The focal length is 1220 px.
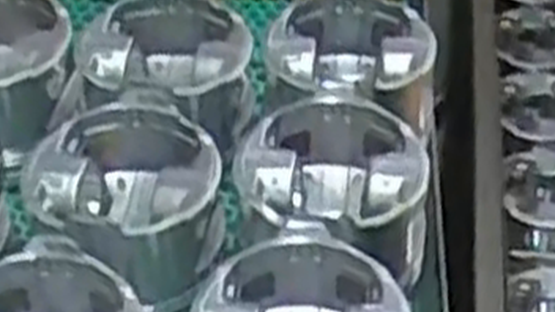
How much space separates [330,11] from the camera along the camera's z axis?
828 mm

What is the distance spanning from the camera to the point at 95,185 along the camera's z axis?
70.0cm

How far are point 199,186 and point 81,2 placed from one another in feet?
1.091

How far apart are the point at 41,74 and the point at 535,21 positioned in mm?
1097

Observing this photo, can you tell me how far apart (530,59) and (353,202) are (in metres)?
0.871

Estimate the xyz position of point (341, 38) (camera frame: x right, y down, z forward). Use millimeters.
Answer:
(45, -82, 846)

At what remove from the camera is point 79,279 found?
61.1 cm

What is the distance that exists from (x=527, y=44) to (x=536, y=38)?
1.68 inches

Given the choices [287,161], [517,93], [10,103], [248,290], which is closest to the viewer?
[248,290]

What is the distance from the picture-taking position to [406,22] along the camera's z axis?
80.8 cm

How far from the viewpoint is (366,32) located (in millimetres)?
829

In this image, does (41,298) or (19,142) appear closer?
(41,298)

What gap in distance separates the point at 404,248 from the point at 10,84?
9.93 inches

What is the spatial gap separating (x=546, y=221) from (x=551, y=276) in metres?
0.109

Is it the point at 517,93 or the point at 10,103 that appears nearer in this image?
the point at 10,103

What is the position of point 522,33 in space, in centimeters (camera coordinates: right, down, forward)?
(33.7, -16.8, 165.7)

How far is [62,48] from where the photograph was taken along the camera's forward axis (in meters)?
0.776

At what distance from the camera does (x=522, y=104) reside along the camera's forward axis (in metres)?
1.479

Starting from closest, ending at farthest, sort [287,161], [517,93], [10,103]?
1. [287,161]
2. [10,103]
3. [517,93]

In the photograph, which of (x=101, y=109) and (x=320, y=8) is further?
(x=320, y=8)

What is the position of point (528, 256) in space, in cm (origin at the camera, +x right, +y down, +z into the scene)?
(25.0, 10.0, 119.6)

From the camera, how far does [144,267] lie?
2.143 ft

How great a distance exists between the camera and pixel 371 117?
2.370ft
